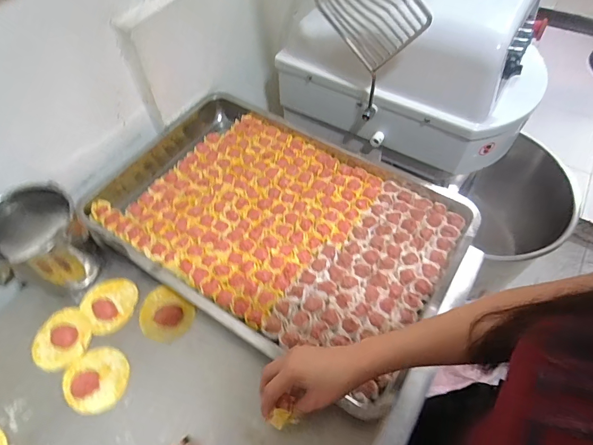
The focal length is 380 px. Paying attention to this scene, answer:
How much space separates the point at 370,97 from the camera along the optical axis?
2.403 ft

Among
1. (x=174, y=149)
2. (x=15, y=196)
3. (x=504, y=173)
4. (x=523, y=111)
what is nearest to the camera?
(x=15, y=196)

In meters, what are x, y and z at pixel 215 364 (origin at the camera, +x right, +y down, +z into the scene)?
(-0.115, 0.202, 0.539)

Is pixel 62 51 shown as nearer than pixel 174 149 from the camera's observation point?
Yes

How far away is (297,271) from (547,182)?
763 mm

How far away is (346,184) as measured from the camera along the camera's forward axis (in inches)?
26.14

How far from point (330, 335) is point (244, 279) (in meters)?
0.150

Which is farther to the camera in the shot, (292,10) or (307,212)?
(292,10)

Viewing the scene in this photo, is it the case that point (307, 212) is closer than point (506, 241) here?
Yes

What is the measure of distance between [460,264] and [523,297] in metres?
0.210

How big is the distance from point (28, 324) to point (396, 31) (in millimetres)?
727

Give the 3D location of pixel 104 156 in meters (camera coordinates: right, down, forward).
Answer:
(-0.348, -0.120, 0.684)

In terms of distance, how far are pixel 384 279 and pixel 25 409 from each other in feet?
1.695

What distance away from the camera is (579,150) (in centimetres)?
170.0

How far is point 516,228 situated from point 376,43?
2.321 feet

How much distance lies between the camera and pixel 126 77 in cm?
67.4

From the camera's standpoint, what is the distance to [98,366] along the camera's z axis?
52.6 cm

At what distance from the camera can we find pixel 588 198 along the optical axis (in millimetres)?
1441

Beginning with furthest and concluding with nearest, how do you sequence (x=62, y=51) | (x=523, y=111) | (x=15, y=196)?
(x=523, y=111)
(x=62, y=51)
(x=15, y=196)

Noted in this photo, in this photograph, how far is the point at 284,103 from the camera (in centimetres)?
88.1

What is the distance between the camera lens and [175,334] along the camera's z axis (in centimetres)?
55.7

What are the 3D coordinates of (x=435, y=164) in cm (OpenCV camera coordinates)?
(28.7, -11.9, 78.2)

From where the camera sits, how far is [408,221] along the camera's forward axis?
24.39 inches
